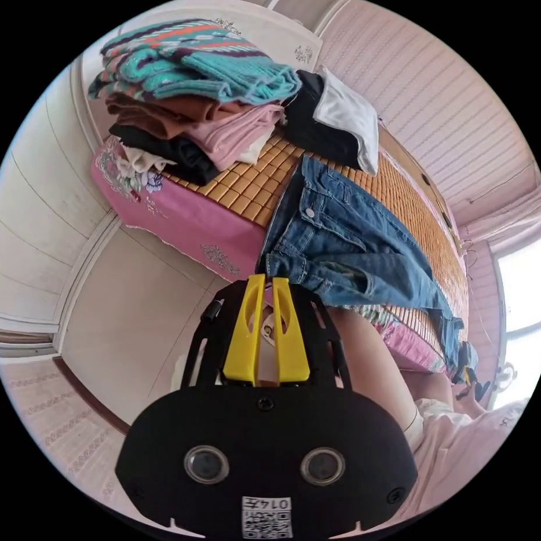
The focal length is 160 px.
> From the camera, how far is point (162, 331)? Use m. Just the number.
0.640
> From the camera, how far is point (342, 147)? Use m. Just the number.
0.343
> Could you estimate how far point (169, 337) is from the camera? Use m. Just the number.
0.644
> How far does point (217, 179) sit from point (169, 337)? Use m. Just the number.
0.712
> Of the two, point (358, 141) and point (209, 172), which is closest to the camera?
point (209, 172)
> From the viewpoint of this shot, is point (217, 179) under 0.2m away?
no
